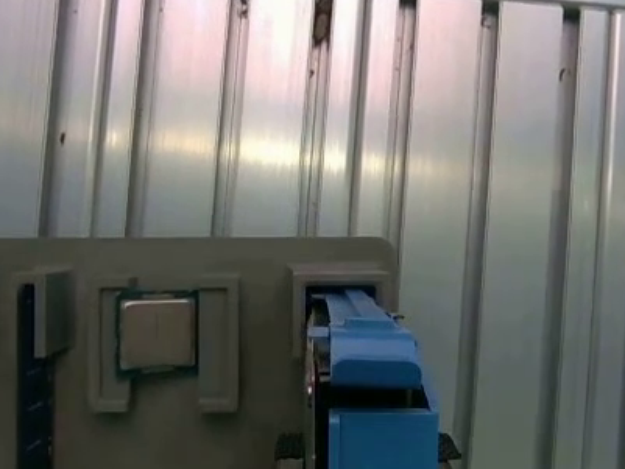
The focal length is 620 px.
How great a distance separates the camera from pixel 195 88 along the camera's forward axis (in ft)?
0.952

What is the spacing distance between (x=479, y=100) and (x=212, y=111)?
0.419 ft

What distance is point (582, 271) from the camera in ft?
0.962

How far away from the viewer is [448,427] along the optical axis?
0.948 ft

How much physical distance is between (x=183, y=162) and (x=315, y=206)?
65 millimetres

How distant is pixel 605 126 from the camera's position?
0.296m

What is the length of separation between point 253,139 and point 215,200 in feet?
0.110

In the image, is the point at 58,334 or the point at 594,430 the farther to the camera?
the point at 594,430

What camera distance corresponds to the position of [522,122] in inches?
11.55

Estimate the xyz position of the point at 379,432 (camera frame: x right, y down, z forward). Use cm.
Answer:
(1.3, 3.7, 11.8)

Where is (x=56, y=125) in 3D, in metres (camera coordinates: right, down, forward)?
(-0.120, -0.052, 0.291)

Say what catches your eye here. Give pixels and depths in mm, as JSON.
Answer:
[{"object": "processor chip", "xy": [156, 329], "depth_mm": 270}]

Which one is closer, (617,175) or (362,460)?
(362,460)

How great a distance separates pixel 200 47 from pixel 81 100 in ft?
0.200

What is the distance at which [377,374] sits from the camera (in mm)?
122

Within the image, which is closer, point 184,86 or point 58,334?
point 58,334

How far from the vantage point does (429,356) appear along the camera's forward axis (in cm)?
29.0

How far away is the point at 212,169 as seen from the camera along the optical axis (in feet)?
0.948
